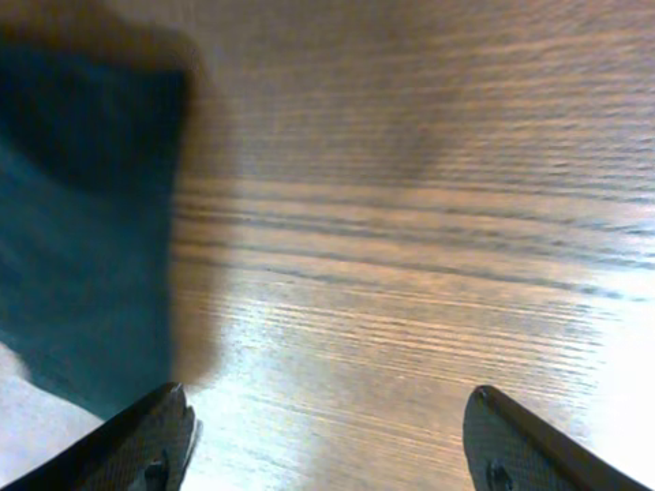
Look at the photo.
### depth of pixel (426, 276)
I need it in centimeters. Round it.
15

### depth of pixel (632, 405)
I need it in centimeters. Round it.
14

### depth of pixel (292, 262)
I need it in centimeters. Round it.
17

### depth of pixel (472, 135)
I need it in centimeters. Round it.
12

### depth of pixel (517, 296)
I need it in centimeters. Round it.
14

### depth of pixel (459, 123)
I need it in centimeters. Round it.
12

